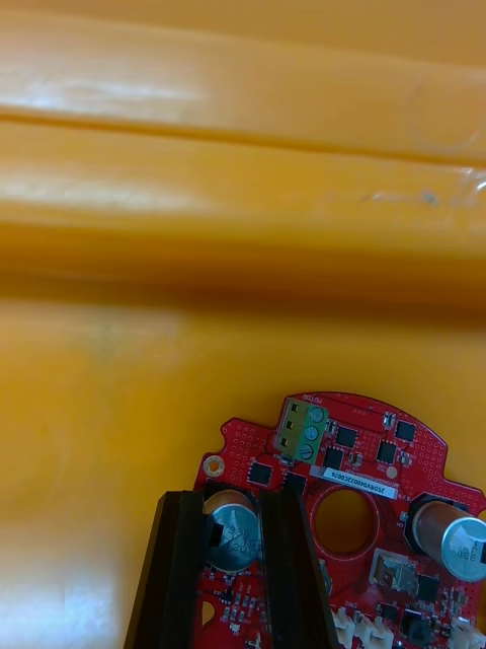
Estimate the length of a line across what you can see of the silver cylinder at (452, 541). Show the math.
True size ~ 1.4 cm
Opposite edges: (441, 564), (466, 514)
Apparent size = sqrt((466 - 441)**2 + (564 - 514)**2) = 56 px
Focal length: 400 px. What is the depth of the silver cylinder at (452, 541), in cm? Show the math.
Depth = focal length * true size / apparent size = 400 * 1.4 / 56 = 10.0 cm
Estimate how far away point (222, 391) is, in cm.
12.5
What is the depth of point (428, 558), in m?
0.11
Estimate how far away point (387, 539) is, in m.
0.11
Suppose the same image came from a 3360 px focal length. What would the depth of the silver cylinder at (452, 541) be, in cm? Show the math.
Depth = focal length * true size / apparent size = 3360 * 1.4 / 56 = 84.0 cm
